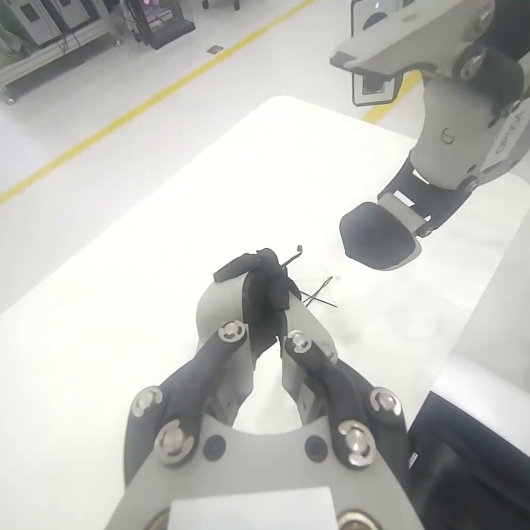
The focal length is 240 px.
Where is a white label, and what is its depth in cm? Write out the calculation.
Position in the image: (251, 527)
Edges: (166, 524), (335, 524)
Apparent size = 335 − 166 = 169 px
Physical size ≈ 3.3 cm
Depth = focal length × physical size / apparent size = 240 × 3.3 / 169 = 4.7 cm
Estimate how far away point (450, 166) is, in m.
0.137
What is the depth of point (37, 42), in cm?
201.0
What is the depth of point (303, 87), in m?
1.758
